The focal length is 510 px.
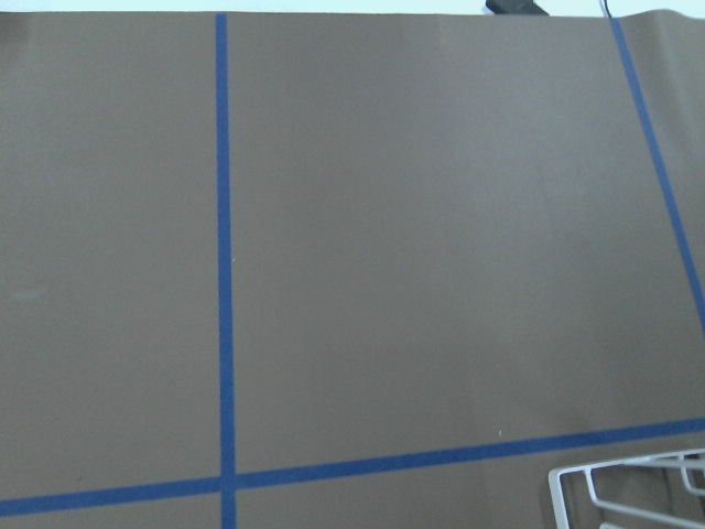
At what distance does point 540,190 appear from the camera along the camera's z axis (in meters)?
0.460

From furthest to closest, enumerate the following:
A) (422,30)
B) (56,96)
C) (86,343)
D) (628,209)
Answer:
(422,30) > (628,209) > (56,96) > (86,343)

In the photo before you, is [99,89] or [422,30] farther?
[422,30]

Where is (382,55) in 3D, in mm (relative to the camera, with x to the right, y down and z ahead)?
(29, -200, 484)

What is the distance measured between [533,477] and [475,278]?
0.158 meters

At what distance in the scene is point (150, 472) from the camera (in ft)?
1.156

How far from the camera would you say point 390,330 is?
0.404 metres

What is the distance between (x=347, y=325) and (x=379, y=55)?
0.858ft

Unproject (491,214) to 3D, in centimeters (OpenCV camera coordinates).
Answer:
(12.2, -4.6, 44.7)

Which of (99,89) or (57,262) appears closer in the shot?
(57,262)

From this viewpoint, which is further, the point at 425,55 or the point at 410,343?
the point at 425,55

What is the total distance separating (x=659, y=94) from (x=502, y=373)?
335mm

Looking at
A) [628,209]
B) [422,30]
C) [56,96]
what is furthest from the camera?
[422,30]

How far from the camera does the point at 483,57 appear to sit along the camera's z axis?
0.497 metres

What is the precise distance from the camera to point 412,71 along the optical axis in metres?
0.483

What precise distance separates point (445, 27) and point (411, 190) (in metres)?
0.184

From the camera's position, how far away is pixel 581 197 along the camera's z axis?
1.517 feet

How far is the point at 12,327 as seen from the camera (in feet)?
1.217

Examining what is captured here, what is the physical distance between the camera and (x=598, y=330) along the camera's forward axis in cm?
42.5

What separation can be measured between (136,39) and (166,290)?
23.8 centimetres

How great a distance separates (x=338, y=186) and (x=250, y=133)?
90 millimetres

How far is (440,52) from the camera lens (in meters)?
0.493

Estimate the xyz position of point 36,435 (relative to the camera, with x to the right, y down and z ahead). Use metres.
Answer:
(-0.218, 0.117, 0.351)
